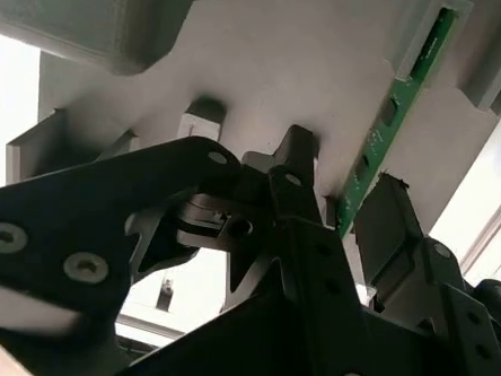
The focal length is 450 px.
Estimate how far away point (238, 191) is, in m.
0.114
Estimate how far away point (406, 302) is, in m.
0.112
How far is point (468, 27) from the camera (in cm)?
18.4
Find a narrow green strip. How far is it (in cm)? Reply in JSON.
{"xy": [401, 97], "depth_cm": 18.7}
